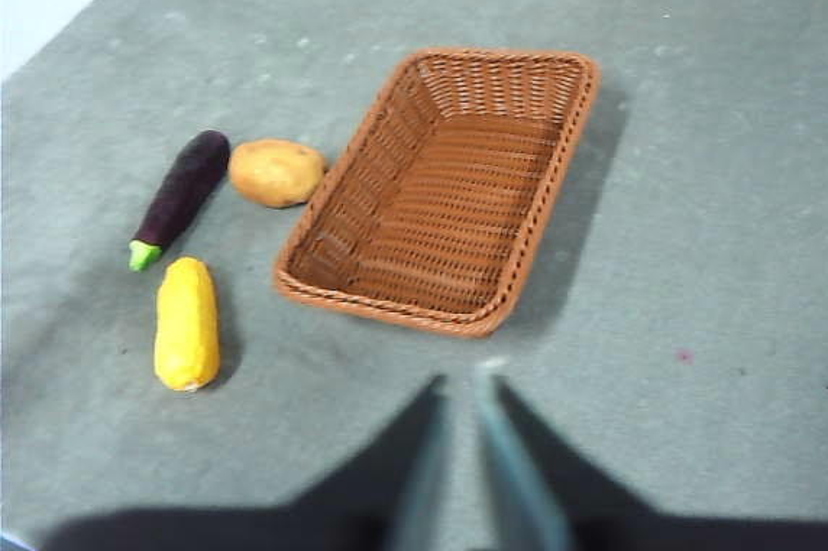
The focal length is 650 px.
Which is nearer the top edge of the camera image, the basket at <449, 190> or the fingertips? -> the basket at <449, 190>
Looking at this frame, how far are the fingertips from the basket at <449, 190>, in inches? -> about 17.4 inches
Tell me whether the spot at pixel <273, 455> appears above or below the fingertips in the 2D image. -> below
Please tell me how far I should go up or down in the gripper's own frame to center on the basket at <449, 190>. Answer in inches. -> down 3.0 inches
